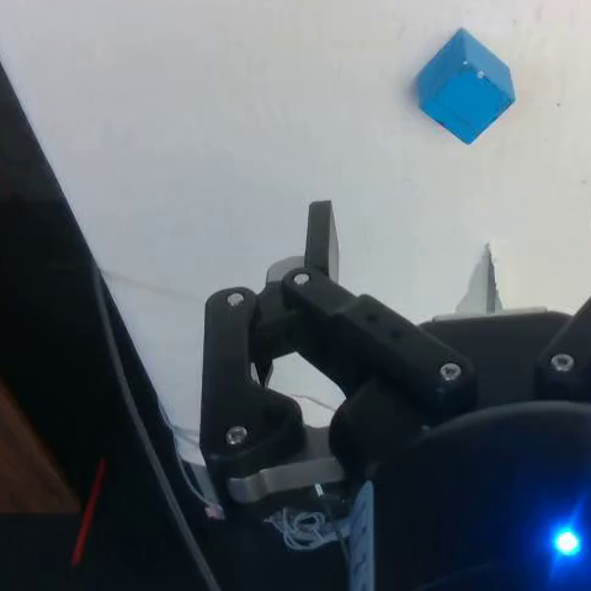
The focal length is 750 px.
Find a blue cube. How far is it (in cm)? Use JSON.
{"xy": [466, 89], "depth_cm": 52.2}
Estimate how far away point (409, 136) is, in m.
0.611
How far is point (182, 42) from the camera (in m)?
0.558
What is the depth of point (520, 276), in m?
0.722
